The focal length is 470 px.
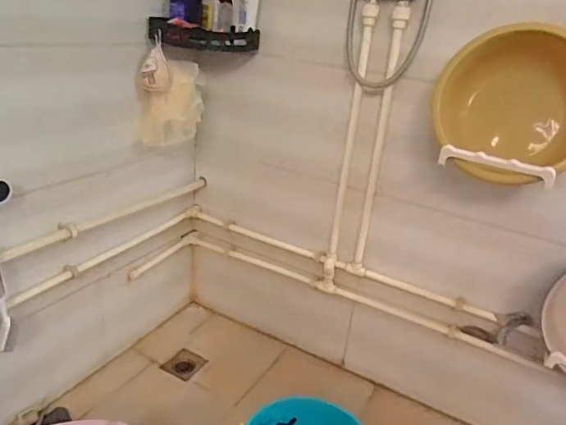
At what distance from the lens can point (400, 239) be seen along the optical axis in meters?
1.233

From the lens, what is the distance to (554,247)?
1.026 m

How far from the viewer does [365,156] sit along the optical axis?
118.9cm

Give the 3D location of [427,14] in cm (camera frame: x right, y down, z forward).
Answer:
(31.6, -43.3, 102.0)

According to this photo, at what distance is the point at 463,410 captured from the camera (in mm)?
1288

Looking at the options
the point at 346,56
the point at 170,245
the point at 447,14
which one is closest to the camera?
the point at 447,14

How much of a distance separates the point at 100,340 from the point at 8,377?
277 mm

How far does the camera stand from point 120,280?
1344 millimetres

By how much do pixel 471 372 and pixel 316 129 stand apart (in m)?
0.768

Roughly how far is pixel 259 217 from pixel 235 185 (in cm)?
12.4

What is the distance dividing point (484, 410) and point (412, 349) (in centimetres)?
24.2

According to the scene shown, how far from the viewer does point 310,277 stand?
140.0 centimetres

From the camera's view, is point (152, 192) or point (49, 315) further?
point (152, 192)

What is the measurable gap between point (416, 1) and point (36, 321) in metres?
1.132

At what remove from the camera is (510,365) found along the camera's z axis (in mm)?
1185

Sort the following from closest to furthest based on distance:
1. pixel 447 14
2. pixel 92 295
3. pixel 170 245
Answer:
pixel 447 14
pixel 92 295
pixel 170 245

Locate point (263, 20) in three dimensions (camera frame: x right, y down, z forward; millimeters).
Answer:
(-49, -493, 1197)

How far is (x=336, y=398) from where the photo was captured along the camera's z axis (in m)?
1.437

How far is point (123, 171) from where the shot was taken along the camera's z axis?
124.6 cm

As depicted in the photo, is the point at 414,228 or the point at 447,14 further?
the point at 414,228

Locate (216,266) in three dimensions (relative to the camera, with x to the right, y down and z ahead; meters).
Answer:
(-0.220, 0.179, 1.558)

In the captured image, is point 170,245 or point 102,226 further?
point 170,245

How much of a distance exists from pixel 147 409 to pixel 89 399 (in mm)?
159
